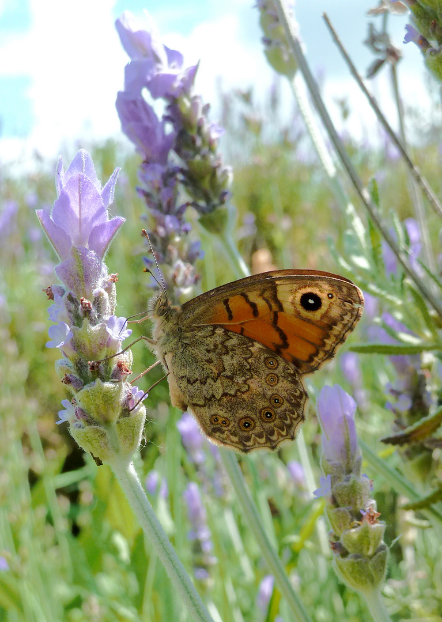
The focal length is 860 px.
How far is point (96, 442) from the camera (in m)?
0.101
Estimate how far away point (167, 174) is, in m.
0.149
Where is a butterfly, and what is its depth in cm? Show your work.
Pixel: (253, 350)
Edges: (172, 404), (354, 285)
Apparent size = sqrt((354 - 172)^2 + (404 - 285)^2) = 217 px
True size: about 3.4 cm
Depth = focal length * true size / apparent size = 860 * 3.4 / 217 = 13.5 cm
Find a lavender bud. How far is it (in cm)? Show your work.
Pixel: (89, 315)
Edges: (74, 158), (106, 459)
Apparent size = sqrt((106 - 74)^2 + (459 - 158)^2) = 303 px
True size: about 3.7 cm
Depth = focal length * true size / apparent size = 860 * 3.7 / 303 = 10.5 cm
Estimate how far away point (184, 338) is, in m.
0.143
